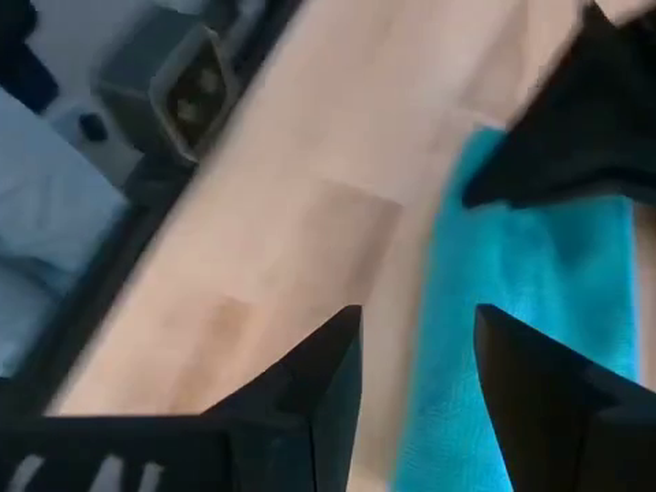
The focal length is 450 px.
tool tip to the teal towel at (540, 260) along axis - 4 inches.
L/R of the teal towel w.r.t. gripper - Right.
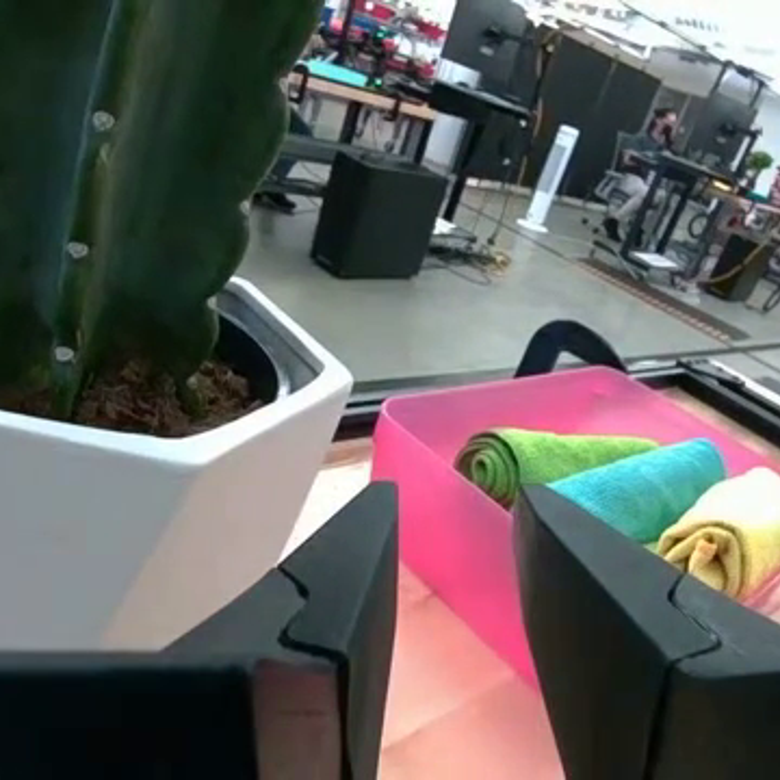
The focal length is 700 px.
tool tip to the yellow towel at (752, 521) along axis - 8 inches.
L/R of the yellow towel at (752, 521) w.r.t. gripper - Right.
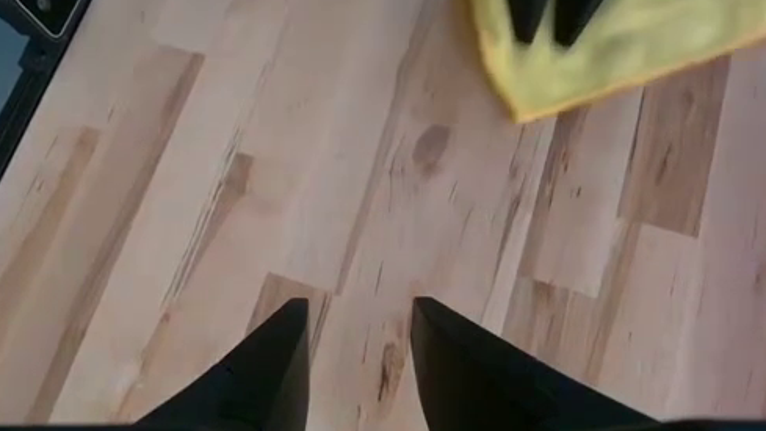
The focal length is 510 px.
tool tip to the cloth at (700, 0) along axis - 9 inches.
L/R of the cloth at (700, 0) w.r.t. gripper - Right.
